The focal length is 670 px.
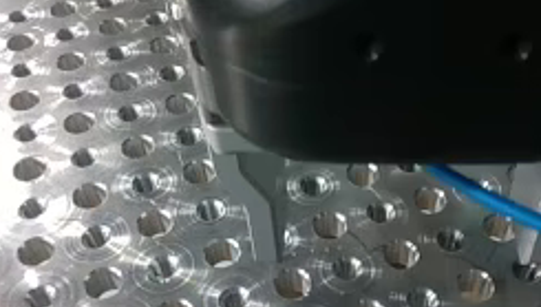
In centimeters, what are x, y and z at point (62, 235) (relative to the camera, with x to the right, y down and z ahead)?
(-5.2, 2.1, 17.7)

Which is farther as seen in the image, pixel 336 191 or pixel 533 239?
pixel 336 191

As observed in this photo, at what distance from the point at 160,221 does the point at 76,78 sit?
2.51 inches

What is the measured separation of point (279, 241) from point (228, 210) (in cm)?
2.2

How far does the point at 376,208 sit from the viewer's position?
0.18 metres

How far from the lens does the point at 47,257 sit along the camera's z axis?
173mm

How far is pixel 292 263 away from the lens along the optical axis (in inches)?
6.53

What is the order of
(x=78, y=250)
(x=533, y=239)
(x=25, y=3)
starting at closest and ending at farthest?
(x=533, y=239) < (x=78, y=250) < (x=25, y=3)

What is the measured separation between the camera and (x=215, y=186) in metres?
0.18

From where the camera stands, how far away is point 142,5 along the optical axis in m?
0.24

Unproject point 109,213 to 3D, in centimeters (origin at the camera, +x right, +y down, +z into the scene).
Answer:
(-4.2, 1.6, 18.1)

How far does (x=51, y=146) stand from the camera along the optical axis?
0.651ft

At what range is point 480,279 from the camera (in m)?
0.16

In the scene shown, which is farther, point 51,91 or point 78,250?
point 51,91

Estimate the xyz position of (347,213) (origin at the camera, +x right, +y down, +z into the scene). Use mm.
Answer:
(20, 16, 175)

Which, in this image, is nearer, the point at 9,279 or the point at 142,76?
the point at 9,279

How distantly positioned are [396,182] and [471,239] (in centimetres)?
2.7

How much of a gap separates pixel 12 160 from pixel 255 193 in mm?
86

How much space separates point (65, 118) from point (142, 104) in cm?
2.2

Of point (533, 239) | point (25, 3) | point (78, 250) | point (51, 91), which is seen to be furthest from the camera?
point (25, 3)

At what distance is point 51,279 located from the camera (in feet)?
0.55

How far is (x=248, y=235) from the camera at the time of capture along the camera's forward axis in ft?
0.56
